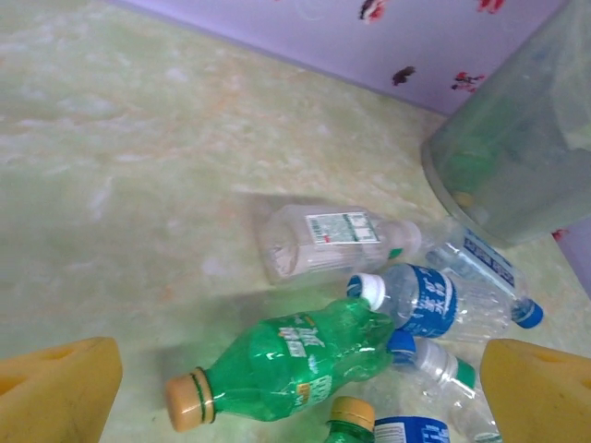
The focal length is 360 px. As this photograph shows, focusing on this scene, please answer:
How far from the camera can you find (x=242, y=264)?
0.997ft

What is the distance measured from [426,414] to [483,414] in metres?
0.056

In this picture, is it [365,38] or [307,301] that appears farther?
[365,38]

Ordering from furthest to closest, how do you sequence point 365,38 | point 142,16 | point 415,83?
point 415,83
point 365,38
point 142,16

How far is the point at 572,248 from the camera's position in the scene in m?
0.670

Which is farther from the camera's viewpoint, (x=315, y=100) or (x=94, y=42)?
(x=315, y=100)

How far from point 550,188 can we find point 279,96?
0.337m

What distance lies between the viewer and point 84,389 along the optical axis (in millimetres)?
77

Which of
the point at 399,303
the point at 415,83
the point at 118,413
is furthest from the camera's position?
the point at 415,83

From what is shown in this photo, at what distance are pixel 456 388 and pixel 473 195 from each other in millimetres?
262

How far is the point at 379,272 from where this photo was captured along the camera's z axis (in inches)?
13.88

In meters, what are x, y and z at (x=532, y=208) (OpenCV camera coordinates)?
(0.291, -0.016, 0.442)

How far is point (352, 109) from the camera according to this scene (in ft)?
1.708

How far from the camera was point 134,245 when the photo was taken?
0.268m

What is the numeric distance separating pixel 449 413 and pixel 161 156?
1.144ft

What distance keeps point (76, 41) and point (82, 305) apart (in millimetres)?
256

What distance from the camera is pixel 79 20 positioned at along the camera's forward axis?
35.3 cm

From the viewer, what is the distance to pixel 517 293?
0.384 metres

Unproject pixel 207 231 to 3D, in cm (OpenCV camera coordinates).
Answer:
(-7.4, 0.8, 30.4)

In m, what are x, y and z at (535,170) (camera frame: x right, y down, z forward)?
(0.273, -0.058, 0.409)

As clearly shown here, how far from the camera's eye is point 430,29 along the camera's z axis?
0.547m

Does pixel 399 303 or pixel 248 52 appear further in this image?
pixel 248 52

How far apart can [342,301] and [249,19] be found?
0.393m
